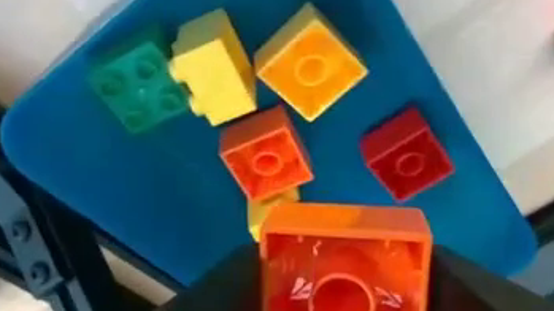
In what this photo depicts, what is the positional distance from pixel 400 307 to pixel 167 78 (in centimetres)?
13.5

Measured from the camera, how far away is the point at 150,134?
23.4cm

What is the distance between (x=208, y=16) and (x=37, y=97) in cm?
7.4

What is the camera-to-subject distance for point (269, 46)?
21.0 cm

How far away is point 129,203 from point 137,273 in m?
0.10

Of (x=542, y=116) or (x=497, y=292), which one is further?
(x=542, y=116)

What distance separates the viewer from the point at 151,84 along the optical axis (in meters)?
0.20

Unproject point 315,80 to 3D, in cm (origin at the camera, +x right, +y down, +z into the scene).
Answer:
(1.5, -2.9, 20.4)

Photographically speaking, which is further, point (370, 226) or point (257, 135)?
point (257, 135)

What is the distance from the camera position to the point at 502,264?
0.723 feet

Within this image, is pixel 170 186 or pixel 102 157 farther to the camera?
pixel 170 186

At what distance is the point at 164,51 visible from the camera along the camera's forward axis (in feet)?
0.65

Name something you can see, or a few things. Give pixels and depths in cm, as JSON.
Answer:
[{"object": "small orange-red brick", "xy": [342, 305], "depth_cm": 9.8}]

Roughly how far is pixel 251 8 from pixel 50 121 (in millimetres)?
89

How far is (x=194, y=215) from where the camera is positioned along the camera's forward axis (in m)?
0.25

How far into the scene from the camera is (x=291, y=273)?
0.10 meters

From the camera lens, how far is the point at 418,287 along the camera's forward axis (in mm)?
95

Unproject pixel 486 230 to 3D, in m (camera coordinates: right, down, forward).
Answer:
(0.096, 0.035, 0.233)
